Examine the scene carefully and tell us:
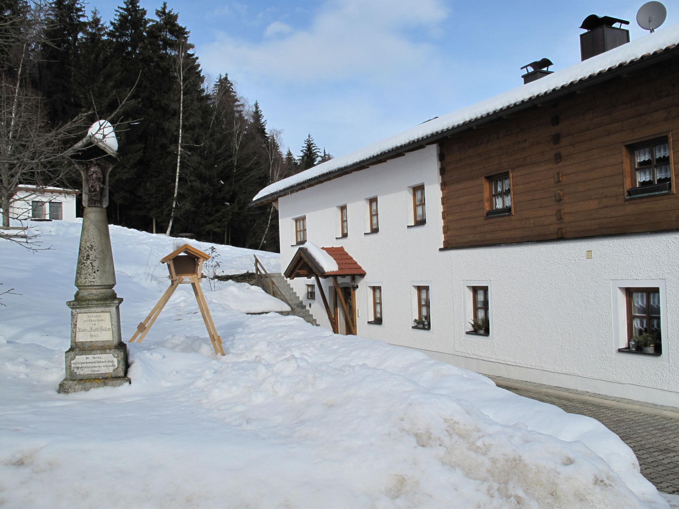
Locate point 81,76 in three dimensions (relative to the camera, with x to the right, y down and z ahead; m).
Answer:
(-16.77, -11.56, 32.03)

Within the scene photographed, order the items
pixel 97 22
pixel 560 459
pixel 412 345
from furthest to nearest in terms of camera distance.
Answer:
pixel 97 22
pixel 412 345
pixel 560 459

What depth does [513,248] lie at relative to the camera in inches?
416

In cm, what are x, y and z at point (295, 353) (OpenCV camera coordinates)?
(-68, 154, 768)

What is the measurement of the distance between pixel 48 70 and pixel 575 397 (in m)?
37.5

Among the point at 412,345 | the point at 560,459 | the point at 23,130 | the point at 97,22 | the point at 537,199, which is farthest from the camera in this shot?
the point at 97,22

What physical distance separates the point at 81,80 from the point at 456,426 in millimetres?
35483

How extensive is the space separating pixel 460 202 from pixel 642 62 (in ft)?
16.3

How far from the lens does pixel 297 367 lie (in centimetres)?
596

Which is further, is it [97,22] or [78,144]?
[97,22]

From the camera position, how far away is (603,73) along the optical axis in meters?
8.12

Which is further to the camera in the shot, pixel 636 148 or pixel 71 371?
pixel 636 148

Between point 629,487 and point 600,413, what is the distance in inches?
157

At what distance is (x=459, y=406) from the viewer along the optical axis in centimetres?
441

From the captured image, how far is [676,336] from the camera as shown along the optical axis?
7824mm

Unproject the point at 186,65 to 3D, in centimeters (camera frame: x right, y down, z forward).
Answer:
(-1072, -1325, 3453)

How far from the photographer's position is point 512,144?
1060 centimetres

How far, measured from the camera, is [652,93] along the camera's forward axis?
8.21 m

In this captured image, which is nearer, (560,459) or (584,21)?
(560,459)

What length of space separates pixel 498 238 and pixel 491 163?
5.57ft

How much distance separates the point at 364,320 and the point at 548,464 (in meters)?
11.8

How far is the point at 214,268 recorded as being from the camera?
2283 cm

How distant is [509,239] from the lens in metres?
10.7
